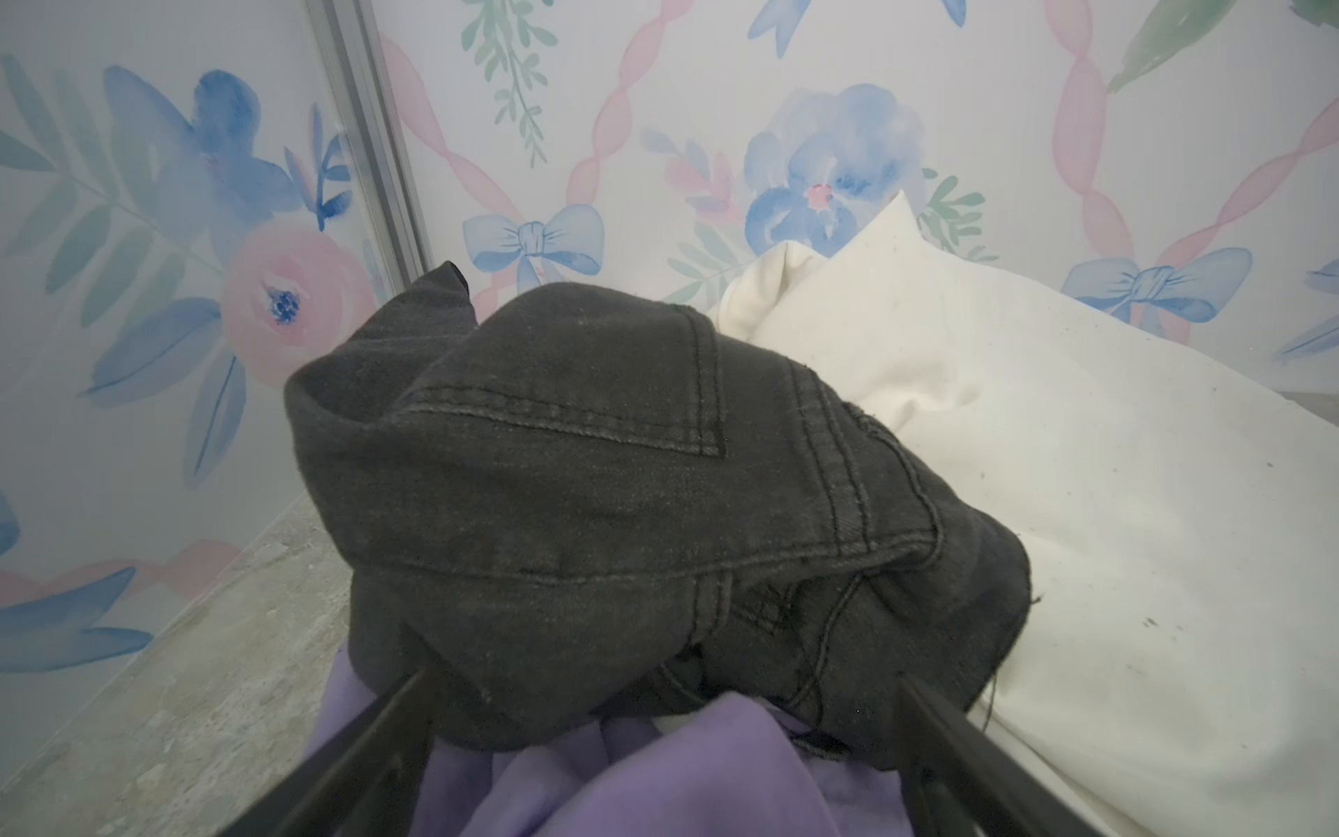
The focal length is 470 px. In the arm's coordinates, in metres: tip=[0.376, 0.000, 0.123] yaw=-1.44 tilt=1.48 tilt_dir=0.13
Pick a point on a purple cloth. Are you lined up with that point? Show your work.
Purple cloth: pixel (718, 777)
Where the gripper would land, going straight down: (656, 753)
Error right in the picture ≈ 0.014 m
Error up in the picture ≈ -0.004 m
Picture right, in the arm's axes = (cos(yaw), sin(yaw)) = (cos(-1.44), sin(-1.44)) = (0.130, -0.991)
Picture up, in the arm's axes = (-sin(yaw), cos(yaw)) = (0.991, 0.130)
Move = error right × picture right + error up × picture up = 0.014 × (0.130, -0.991) + (-0.004) × (0.991, 0.130) = (-0.002, -0.014) m
Goal = tip + move = (0.376, 0.000) + (-0.002, -0.014) = (0.374, -0.014) m
Length of the move = √((-0.002)² + (-0.014)²) = 0.014 m
Lined up (within 0.02 m)? 0.014 < 0.02, so yes
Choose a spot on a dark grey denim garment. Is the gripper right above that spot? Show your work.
Dark grey denim garment: pixel (625, 524)
Where the gripper would land, going straight down: (656, 753)
Error right in the picture ≈ -0.009 m
Error up in the picture ≈ 0.050 m
Picture right, in the arm's axes = (cos(yaw), sin(yaw)) = (cos(-1.44), sin(-1.44)) = (0.130, -0.991)
Picture up, in the arm's axes = (-sin(yaw), cos(yaw)) = (0.991, 0.130)
Move = error right × picture right + error up × picture up = -0.009 × (0.130, -0.991) + 0.050 × (0.991, 0.130) = (0.048, 0.015) m
Goal = tip + move = (0.376, 0.000) + (0.048, 0.015) = (0.424, 0.015) m
Length of the move = √(0.048² + 0.015²) = 0.050 m
Lined up (within 0.02 m)? 0.050 ≥ 0.02, so no
